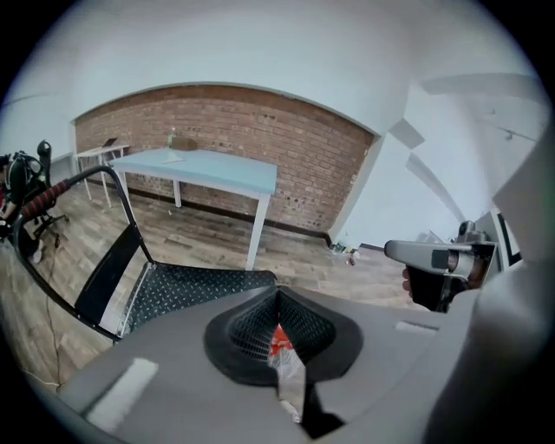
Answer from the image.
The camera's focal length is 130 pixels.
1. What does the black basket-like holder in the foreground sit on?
It sits on a grey surface.
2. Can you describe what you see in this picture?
A fisheye view of a room with a brick wall, a pale blue table, a black chair on a wood-look floor, and a grey surface in front holding a black mesh-like container with a red and silvery item in it.
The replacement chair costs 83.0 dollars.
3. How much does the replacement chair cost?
The replacement chair costs 83.0 dollars.
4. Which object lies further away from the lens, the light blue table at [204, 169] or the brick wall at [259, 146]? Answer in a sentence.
Of the light blue table at [204, 169] and the brick wall at [259, 146], the more remote from the camera is the brick wall.
